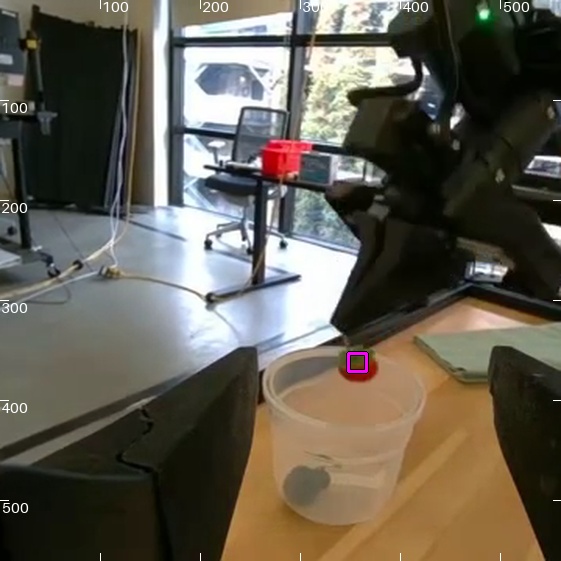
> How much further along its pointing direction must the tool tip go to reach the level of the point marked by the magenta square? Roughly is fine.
23 cm
